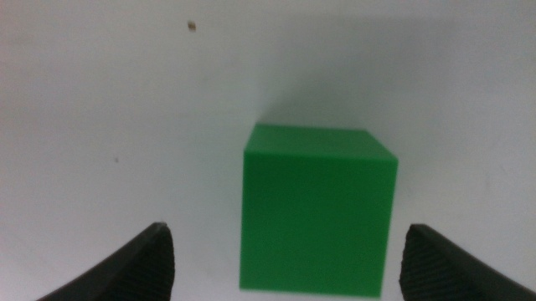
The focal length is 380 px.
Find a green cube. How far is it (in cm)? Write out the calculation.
Location: (318, 208)
Endpoints: (242, 206), (391, 215)
Span in pixels = √((391 − 242)² + (215 − 206)²) = 149 px
Physical span ≈ 4.9 cm
Distance from the camera = focal length × physical span ÷ span in pixels = 380 × 4.9 ÷ 149 = 12.5 cm
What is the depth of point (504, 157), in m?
0.167
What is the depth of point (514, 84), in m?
0.160
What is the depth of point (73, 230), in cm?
18.2
